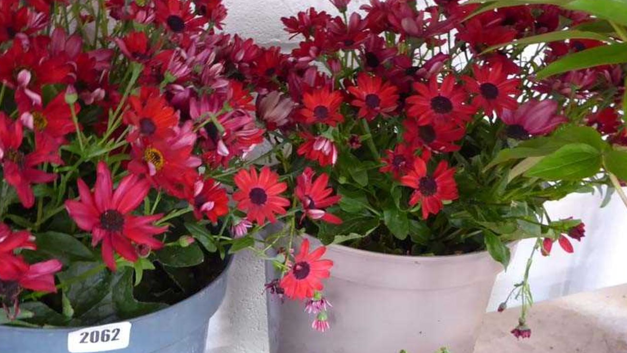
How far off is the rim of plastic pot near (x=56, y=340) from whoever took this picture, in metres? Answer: 0.758 m
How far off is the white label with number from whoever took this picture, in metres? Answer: 0.766 m
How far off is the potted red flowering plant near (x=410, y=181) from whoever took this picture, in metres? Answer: 0.827 m
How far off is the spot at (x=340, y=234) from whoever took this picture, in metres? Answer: 0.904 m
